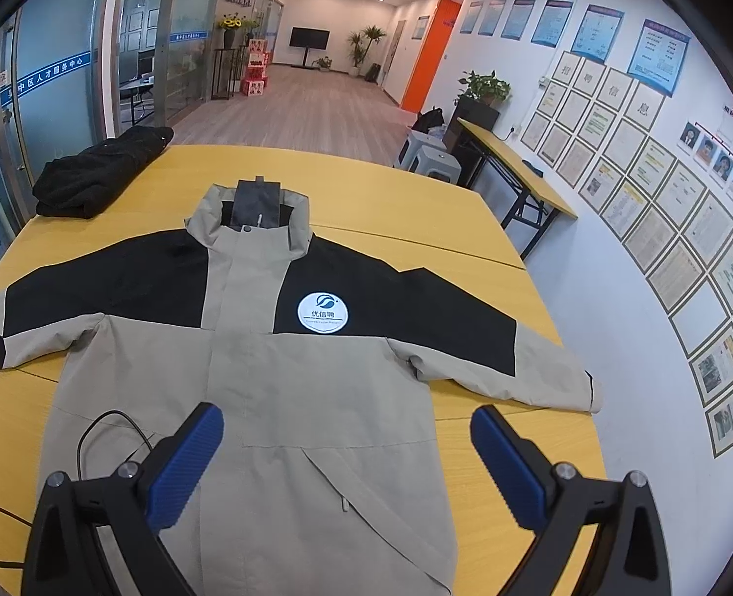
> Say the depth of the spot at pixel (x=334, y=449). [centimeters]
Approx. 33.2 cm
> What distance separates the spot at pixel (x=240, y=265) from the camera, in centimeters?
Approx. 46.9 cm
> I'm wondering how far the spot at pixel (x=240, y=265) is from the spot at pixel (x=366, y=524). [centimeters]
Approx. 42.7 cm
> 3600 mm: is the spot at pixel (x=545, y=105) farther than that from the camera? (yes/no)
No
